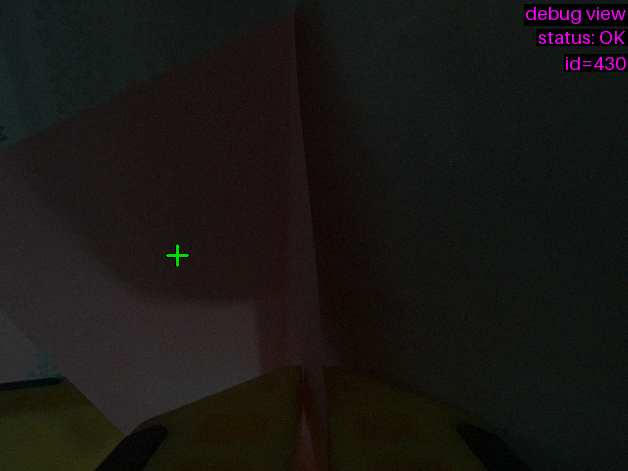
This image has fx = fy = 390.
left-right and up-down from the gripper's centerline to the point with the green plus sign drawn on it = left 39 mm, up 21 mm
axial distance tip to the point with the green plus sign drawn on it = 27 mm
